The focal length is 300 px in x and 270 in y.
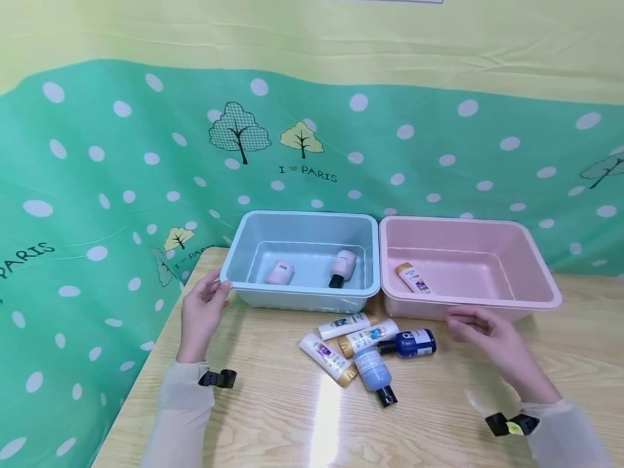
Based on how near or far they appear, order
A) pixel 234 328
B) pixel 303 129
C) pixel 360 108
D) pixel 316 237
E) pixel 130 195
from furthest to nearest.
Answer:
pixel 316 237 > pixel 234 328 > pixel 130 195 > pixel 303 129 > pixel 360 108

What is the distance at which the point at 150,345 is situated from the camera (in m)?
0.606

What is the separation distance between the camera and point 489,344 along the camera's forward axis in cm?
41.9

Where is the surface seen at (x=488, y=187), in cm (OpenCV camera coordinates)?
(31.7, -9.2, 53.9)

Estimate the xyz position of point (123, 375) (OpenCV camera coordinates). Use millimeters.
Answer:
(-397, 330, 645)

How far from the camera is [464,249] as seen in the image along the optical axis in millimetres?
696

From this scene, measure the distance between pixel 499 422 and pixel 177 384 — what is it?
1.471 feet

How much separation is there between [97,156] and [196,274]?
375 mm

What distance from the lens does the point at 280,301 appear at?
62.2 centimetres

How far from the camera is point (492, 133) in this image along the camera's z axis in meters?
0.453

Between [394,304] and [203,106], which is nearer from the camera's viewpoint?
[203,106]

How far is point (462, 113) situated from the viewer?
1.435 ft

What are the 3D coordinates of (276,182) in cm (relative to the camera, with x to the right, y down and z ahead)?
(-7.1, -11.4, 60.4)

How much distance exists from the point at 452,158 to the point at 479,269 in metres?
0.334

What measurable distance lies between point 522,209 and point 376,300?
354mm

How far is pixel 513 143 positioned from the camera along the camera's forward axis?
45.9cm

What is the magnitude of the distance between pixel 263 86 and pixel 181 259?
1.664 feet

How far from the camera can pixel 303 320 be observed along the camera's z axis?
24.76 inches

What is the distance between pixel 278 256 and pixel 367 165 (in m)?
0.353

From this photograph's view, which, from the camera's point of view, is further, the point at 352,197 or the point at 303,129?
the point at 352,197

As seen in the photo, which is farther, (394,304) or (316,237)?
(316,237)

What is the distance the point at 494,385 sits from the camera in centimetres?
53.7

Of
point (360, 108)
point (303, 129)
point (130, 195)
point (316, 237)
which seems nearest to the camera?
point (360, 108)
